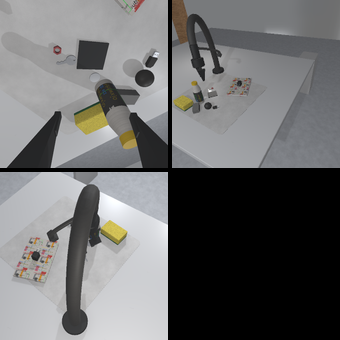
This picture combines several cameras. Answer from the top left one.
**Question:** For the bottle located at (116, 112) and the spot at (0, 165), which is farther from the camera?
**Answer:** the spot at (0, 165)

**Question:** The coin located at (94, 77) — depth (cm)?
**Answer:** approximately 25.9 centimetres

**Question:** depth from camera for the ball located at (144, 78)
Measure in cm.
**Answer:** approximately 24.4 centimetres

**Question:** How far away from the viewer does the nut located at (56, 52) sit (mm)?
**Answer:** approximately 209 millimetres

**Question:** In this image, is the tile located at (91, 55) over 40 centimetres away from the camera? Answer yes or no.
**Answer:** no

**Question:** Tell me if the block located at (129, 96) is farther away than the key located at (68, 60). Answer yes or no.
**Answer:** yes

